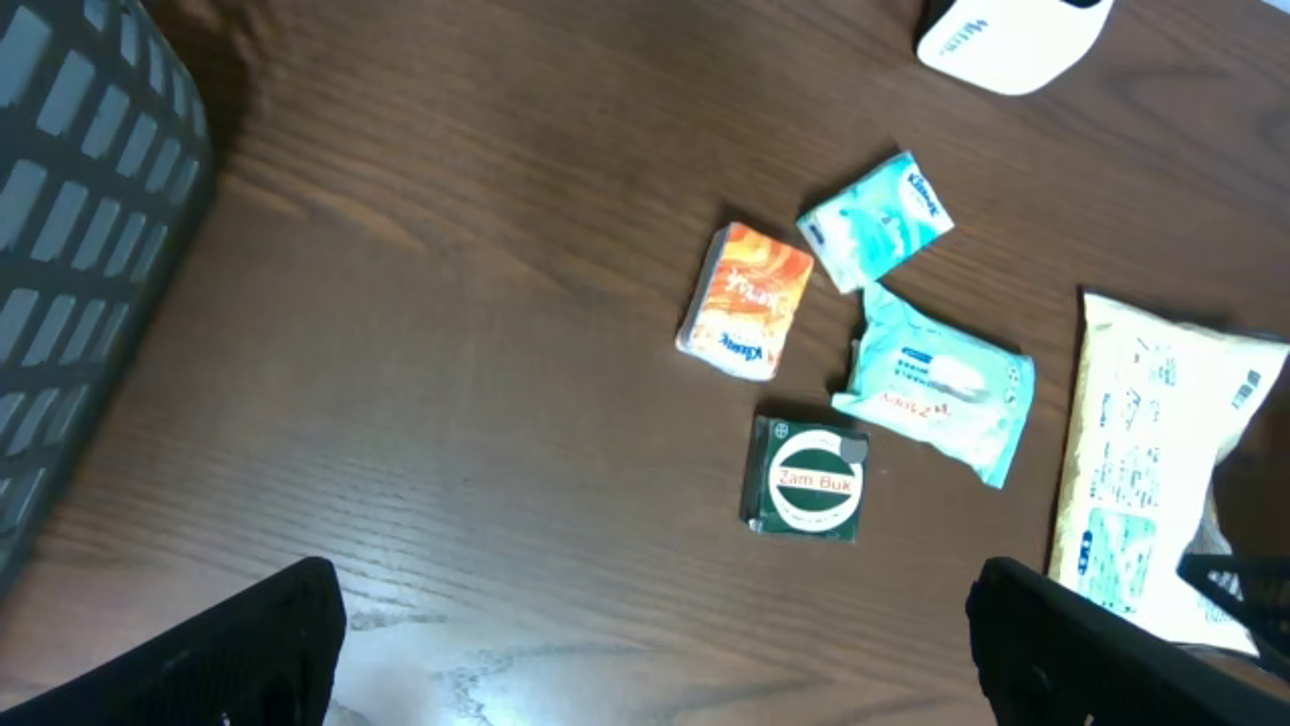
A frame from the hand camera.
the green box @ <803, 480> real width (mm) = 66
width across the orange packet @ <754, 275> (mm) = 55
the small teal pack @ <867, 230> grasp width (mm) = 51
